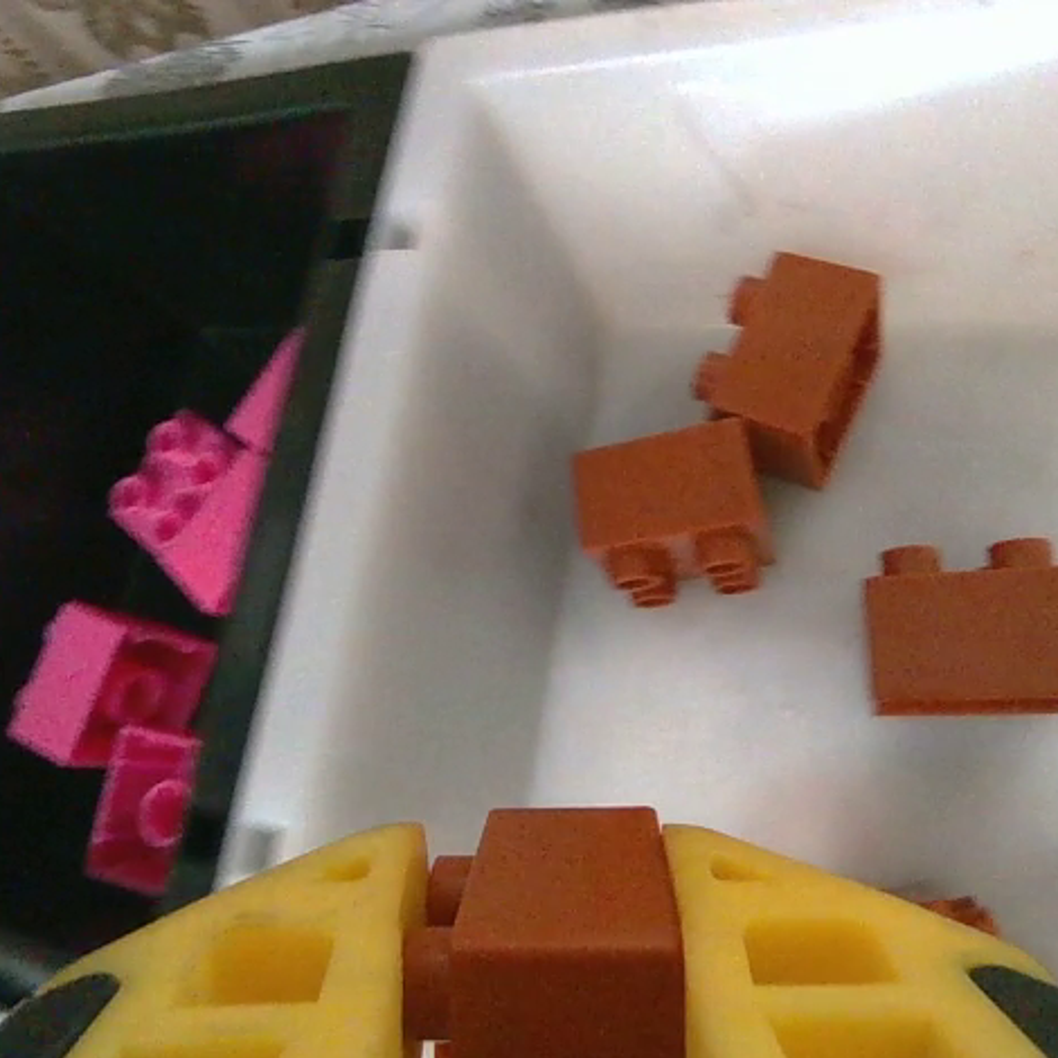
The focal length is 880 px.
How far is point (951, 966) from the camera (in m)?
0.063
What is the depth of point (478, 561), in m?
0.148
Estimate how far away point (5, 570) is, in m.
0.199
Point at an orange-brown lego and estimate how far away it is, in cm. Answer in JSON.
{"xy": [566, 946], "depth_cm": 6.8}
